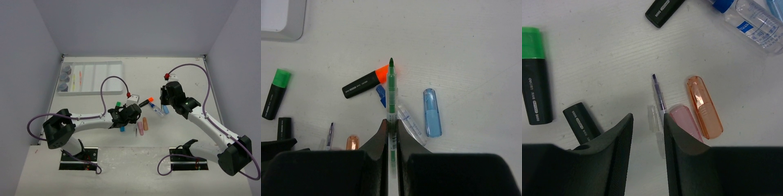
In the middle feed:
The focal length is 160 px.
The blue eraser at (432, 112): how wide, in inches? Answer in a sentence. In reality, the blue eraser at (432, 112) is 0.9 inches wide.
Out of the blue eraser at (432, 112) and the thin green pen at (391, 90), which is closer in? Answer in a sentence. Of the blue eraser at (432, 112) and the thin green pen at (391, 90), the camera is closer to the thin green pen.
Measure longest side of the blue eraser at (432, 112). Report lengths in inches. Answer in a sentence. The actual length of the blue eraser at (432, 112) is close to 3.3 inches.
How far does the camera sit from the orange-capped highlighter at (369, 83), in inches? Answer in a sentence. In this image, the depth of the orange-capped highlighter at (369, 83) is roughly 11.4 inches.
